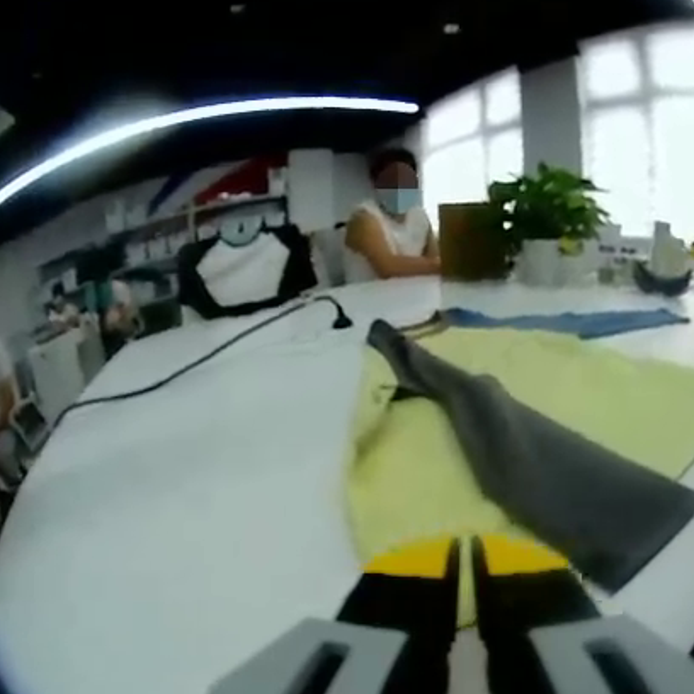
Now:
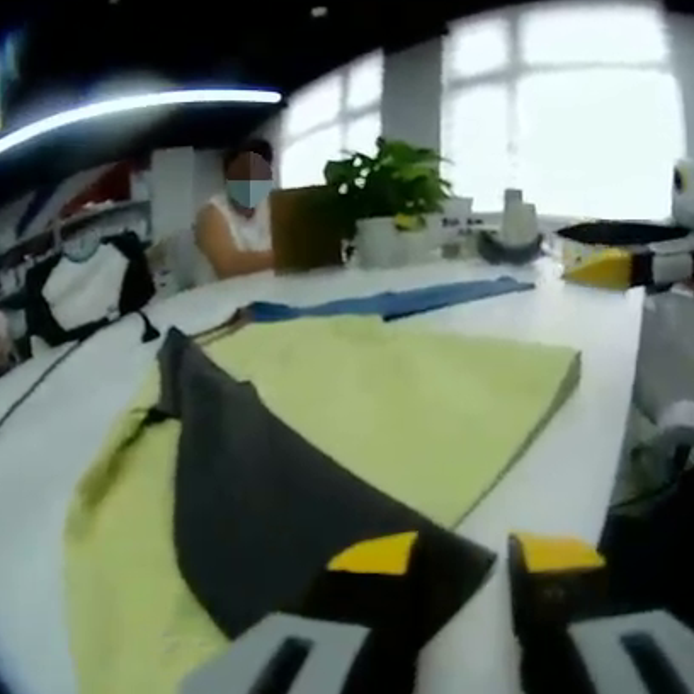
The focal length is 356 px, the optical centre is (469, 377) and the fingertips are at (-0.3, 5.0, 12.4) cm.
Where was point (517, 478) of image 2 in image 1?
out of view
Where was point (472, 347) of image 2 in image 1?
[660, 369]
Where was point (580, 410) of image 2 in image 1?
out of view
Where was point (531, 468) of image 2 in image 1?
out of view
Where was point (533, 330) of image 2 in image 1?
out of view
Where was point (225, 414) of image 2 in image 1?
[483, 399]
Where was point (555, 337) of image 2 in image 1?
out of view
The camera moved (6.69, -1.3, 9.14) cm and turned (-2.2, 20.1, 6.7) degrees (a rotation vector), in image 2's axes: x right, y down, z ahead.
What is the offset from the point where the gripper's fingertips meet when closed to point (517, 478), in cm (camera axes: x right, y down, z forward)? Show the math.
Same point in image 1: out of view, so can't triangulate
Depth by eye ≈ 15.9 cm
Right of the camera ≈ 2.3 cm
Down from the camera ≈ 4.7 cm
Offset = (right, down, depth) - fingertips = (2.3, 4.7, 15.9) - (-0.3, 5.0, 12.4) = (2.6, -0.3, 3.5) cm
Would the fingertips close on that exact spot? no
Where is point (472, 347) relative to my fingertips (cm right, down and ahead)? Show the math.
Same point in image 1: (660, 369)
Lens distortion: too large to triangulate
Depth by eye ≈ 28.9 cm
Right of the camera = (x - centre x) · depth / focal length = (472 - 469) · 28.9 / 356 = 0.2 cm
Down from the camera = (y - centre y) · depth / focal length = (347 - 377) · 28.9 / 356 = -2.4 cm
Offset = (right, down, depth) - fingertips = (0.2, -2.4, 28.9) - (-0.3, 5.0, 12.4) = (0.5, -7.4, 16.5) cm
Would the fingertips close on that exact spot? no
